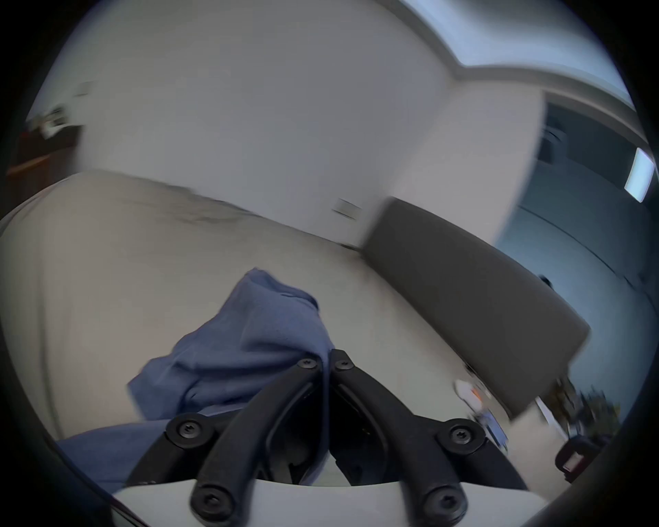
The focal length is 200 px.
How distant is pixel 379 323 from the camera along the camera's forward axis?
0.680 meters

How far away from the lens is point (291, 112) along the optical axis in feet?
2.803

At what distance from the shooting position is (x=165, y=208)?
59.4cm

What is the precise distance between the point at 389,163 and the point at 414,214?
42.4 centimetres

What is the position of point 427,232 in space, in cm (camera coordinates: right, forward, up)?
(55.8, 101.7, 18.3)

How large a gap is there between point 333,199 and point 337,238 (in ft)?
0.952

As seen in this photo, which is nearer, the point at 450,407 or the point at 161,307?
the point at 161,307

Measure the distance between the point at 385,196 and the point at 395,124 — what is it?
536 millimetres

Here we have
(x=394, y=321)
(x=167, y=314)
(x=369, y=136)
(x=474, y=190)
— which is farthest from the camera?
(x=369, y=136)

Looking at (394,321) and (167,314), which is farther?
(394,321)

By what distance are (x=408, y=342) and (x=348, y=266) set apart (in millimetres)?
542

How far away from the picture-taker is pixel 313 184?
1.129 metres

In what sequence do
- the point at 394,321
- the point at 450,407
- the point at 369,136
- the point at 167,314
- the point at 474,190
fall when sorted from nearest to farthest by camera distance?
the point at 167,314, the point at 450,407, the point at 394,321, the point at 474,190, the point at 369,136

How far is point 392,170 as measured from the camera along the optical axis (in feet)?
4.127

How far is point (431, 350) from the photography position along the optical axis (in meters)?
0.676

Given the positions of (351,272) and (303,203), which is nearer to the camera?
(351,272)

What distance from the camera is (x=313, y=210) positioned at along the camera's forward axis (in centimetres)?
122.1

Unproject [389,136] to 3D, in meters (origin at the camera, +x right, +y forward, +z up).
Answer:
(0.409, 1.110, 0.875)

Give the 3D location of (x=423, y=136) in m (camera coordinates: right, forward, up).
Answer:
(0.718, 1.180, 0.984)

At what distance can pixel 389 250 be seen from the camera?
48.60 inches

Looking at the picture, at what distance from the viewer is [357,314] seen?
664 mm

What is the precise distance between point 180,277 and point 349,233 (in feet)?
3.843

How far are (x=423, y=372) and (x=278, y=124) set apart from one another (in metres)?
1.308
